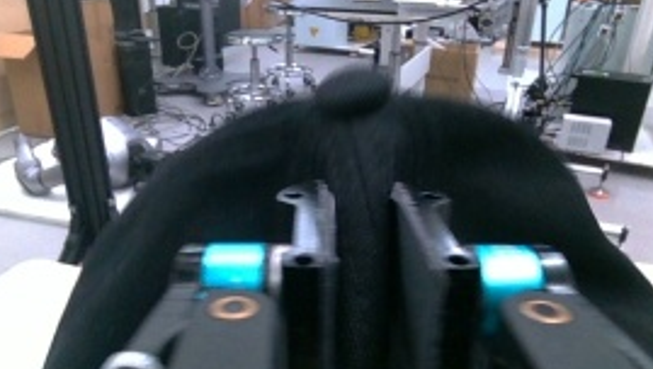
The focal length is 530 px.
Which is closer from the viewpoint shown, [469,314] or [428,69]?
[469,314]

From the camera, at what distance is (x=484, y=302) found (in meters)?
0.08

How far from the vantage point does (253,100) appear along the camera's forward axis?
10.735 feet

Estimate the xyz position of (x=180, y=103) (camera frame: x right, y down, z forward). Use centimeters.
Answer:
(-92.2, -51.3, 331.8)

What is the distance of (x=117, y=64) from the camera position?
301.9cm

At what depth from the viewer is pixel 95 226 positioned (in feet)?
4.29

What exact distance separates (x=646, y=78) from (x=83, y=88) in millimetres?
2548

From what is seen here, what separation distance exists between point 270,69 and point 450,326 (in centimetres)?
360.2

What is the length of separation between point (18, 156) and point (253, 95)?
1479 mm

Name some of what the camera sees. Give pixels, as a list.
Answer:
- cap [365,166]

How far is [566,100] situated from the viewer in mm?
2840

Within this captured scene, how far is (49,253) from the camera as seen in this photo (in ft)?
5.70

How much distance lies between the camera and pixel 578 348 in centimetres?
6.4

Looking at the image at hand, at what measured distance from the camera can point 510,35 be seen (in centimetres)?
221.1

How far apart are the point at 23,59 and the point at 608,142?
2.94 meters

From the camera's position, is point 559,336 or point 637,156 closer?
point 559,336

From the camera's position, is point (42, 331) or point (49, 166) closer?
point (42, 331)

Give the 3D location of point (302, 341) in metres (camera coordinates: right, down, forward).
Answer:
(-0.004, 0.025, 0.083)
